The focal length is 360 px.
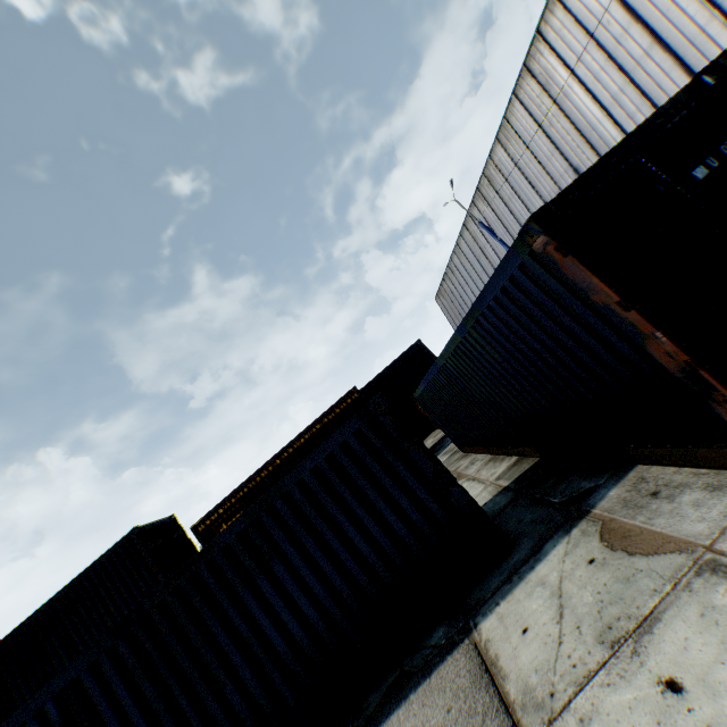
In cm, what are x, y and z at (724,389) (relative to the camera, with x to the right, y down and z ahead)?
(290, 21, 292)

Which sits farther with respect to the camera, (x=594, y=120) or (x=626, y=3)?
(x=594, y=120)

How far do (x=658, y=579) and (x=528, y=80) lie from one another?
22676 millimetres

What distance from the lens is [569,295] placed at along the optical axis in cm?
368

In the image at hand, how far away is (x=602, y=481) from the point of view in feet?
16.5

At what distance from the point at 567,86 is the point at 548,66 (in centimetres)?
147

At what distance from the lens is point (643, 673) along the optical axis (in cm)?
255

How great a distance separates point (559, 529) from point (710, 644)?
2490 millimetres

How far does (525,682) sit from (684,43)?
18450 mm

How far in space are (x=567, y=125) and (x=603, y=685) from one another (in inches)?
852

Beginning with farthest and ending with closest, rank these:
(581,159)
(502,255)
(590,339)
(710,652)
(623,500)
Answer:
(502,255) > (581,159) > (623,500) > (590,339) > (710,652)

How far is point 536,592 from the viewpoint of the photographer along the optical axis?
4117mm

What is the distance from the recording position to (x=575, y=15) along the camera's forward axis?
48.2ft

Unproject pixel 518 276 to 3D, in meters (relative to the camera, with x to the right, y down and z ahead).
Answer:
(1.76, -0.99, 4.12)

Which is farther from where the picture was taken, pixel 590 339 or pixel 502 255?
pixel 502 255

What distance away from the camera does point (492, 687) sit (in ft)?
11.3

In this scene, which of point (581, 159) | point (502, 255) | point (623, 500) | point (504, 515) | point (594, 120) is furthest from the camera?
point (502, 255)

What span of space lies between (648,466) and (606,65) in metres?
17.7

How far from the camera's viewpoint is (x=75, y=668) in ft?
17.2

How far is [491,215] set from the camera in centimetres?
2650

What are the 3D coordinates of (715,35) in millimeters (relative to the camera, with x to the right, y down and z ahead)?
(10881, -10143, 11250)

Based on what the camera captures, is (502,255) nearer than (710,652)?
No

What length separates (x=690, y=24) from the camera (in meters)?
11.6
